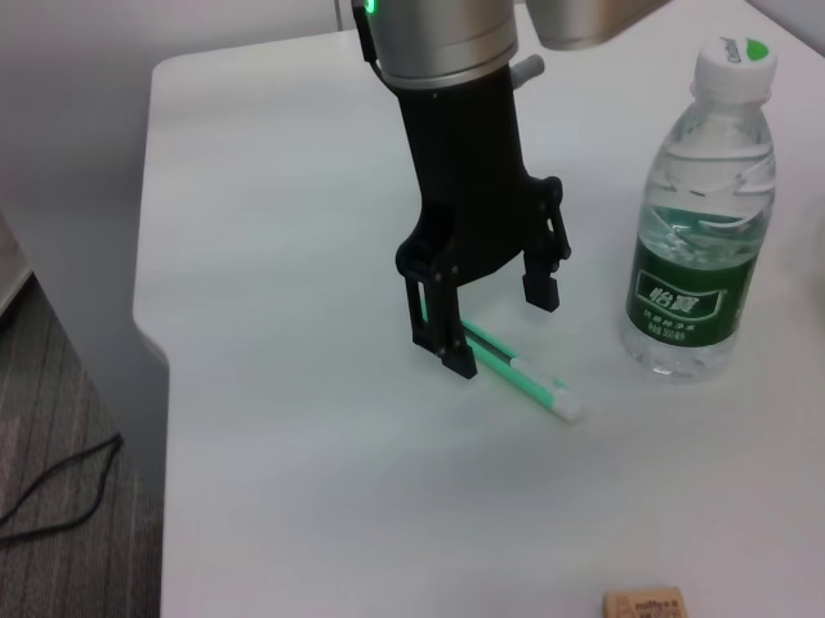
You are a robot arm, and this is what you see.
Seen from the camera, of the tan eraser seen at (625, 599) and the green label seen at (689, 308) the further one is the green label.
